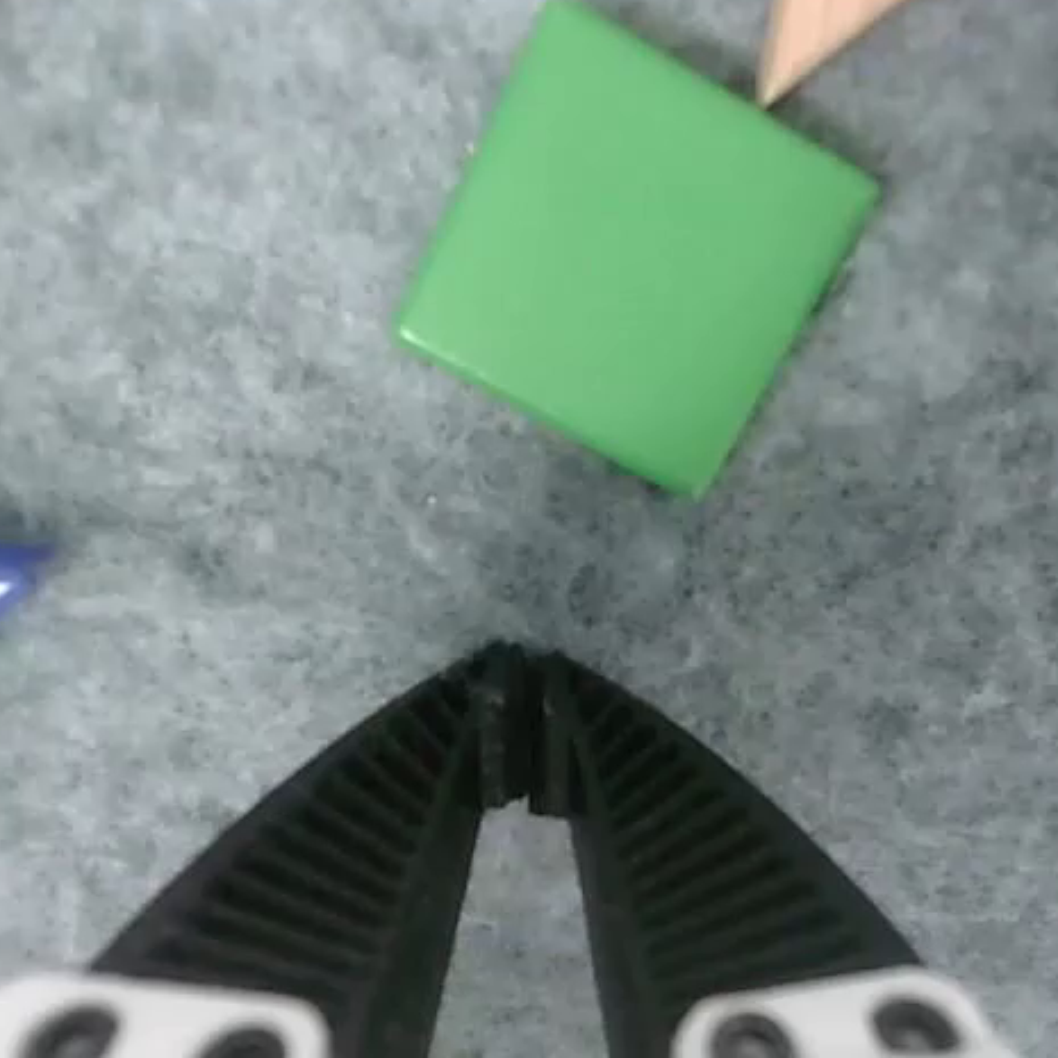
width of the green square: 0.035 metres.
